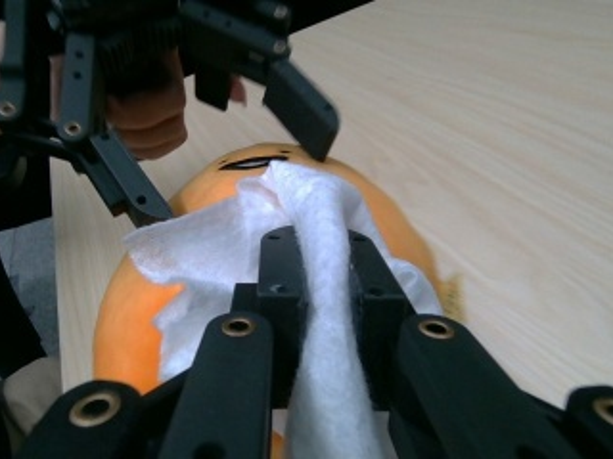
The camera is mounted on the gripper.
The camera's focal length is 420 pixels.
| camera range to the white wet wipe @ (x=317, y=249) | 4 in |
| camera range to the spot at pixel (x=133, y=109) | 8 in |
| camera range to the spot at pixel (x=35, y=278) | 51 in |
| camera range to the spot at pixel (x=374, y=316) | 3 in |
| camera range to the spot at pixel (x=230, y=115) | 17 in |
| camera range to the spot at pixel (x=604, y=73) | 14 in |
